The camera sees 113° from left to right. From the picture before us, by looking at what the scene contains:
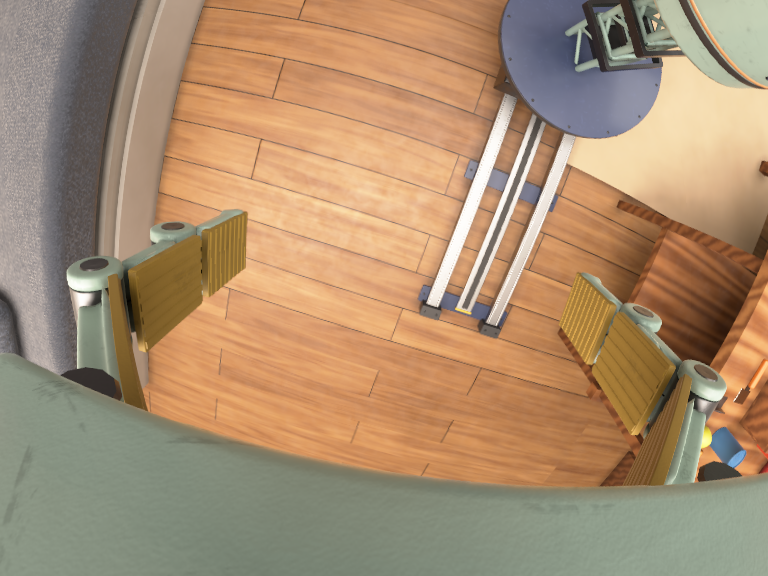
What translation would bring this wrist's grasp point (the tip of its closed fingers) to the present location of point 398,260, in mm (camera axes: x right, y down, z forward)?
(35, -82, 1112)

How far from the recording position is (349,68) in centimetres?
108.6

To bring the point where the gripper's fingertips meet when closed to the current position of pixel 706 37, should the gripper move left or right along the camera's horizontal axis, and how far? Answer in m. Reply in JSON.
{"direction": "right", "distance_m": 0.392}

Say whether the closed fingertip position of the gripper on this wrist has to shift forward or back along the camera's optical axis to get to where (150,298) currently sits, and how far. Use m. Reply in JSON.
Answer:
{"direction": "back", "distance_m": 0.080}

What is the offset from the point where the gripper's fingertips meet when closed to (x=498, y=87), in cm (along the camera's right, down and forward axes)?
(31.1, -55.8, 77.6)

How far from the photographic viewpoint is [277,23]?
103.3 cm

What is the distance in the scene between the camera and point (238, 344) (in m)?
1.474

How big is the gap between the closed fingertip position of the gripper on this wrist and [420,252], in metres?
1.108

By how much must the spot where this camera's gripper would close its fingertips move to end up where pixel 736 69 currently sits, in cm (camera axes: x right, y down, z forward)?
(44.2, -27.2, 10.0)

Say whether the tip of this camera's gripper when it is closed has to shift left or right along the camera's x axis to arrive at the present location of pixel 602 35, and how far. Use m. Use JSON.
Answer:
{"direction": "right", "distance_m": 0.494}

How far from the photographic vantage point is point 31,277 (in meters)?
0.842

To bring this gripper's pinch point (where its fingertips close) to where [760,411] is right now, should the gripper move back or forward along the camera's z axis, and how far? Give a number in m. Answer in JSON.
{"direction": "forward", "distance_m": 0.377}

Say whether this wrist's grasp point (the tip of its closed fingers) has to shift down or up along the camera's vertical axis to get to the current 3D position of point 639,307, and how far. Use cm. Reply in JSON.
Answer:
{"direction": "down", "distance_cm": 1.9}

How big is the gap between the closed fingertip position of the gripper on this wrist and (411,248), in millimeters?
1103

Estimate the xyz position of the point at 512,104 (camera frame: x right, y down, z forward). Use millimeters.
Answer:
(393, -562, 1062)

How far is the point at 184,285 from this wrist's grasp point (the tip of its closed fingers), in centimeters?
11.0

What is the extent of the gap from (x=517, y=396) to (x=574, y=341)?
4.750 feet

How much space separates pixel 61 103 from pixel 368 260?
1.070 meters

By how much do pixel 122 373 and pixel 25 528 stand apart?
0.189 feet

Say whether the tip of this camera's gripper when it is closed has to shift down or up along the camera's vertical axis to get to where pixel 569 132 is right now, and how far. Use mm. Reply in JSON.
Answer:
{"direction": "up", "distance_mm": 395}
